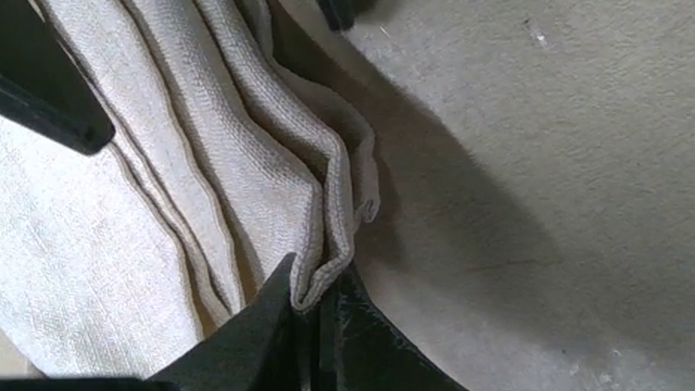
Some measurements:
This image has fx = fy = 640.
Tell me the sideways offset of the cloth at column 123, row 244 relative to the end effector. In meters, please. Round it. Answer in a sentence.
The off-center distance of the cloth at column 123, row 244 from the gripper centerline is 0.06m left.
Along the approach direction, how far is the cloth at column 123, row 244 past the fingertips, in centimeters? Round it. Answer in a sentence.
Ignoring sideways offset, the cloth at column 123, row 244 is ahead of the fingertips along the gripper's axis by 3cm.
